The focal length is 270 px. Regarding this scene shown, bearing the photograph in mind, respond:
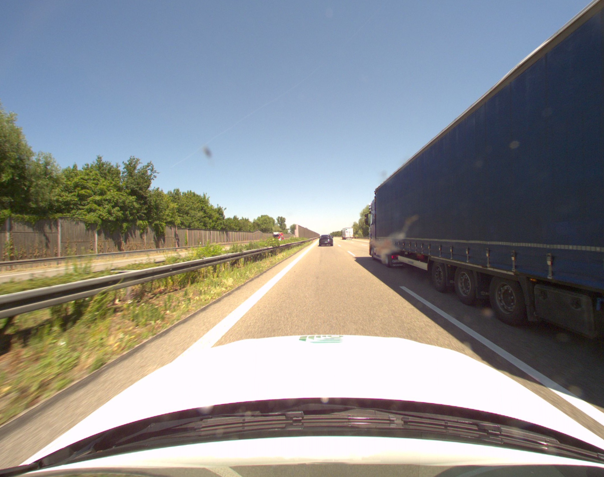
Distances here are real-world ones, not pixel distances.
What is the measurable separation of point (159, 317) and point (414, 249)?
7284mm

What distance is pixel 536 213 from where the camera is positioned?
3.58m

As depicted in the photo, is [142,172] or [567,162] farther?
[142,172]

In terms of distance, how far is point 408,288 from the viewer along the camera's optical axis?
24.5 ft

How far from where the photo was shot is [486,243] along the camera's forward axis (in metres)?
4.77

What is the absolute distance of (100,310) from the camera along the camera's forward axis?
5.11m

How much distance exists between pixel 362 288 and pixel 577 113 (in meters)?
5.67

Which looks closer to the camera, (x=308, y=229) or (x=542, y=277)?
(x=542, y=277)

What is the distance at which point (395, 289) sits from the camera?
7.32 metres

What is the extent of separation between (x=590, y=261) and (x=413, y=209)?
594cm

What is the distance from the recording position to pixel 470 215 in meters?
5.28

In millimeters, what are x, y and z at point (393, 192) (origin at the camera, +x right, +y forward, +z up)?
(3833, 11061, 1873)

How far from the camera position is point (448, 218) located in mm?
6232

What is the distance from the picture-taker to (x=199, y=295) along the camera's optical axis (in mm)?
7220

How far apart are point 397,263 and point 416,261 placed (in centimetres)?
211

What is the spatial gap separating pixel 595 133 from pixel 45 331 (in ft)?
26.2

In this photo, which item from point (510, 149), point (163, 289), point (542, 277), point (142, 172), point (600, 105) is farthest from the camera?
point (142, 172)

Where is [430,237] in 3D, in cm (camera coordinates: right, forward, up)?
(361, 743, 3)

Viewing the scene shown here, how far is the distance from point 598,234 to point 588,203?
36 centimetres

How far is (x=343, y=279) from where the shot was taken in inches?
369

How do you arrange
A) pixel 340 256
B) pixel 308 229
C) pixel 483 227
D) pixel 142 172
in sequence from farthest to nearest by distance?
1. pixel 308 229
2. pixel 142 172
3. pixel 340 256
4. pixel 483 227

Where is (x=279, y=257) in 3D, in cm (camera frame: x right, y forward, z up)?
(-146, 1832, -123)

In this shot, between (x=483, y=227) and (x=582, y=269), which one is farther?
(x=483, y=227)
